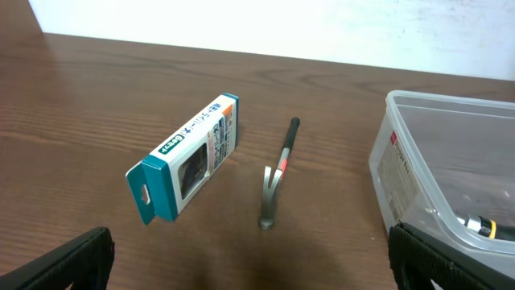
> After a pan to centre the container near (442, 160) that goes twice as far as needed, on which side of centre does the container near (442, 160) end up, right or left?
[A] right
[B] left
B
> After a left-right mirror of this image, would the part of the container near (442, 160) sit in the right or left half?
[A] left
[B] right
A
